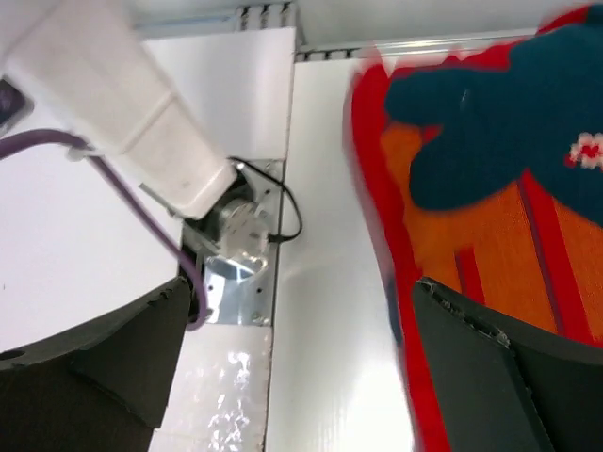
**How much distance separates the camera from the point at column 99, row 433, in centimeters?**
8.3 centimeters

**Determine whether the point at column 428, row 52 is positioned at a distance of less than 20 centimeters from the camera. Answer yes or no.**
no

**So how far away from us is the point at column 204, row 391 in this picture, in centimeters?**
41.6 centimeters

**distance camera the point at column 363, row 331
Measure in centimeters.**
40.3 centimeters

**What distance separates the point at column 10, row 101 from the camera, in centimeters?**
56.0 centimeters

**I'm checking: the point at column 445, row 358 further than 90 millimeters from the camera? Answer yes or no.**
yes

